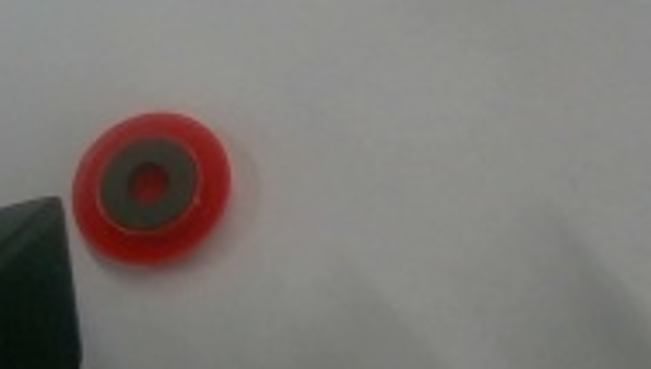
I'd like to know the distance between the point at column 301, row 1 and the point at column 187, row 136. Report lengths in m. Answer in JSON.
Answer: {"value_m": 0.039}
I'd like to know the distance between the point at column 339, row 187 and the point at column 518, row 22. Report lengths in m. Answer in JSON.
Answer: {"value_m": 0.049}
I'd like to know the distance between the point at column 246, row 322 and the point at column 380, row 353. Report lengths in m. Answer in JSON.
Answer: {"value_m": 0.024}
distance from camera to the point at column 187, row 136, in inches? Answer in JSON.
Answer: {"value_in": 5.4}
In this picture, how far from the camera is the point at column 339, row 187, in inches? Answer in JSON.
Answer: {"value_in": 5.5}
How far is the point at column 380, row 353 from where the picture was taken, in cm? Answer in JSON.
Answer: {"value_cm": 12.7}
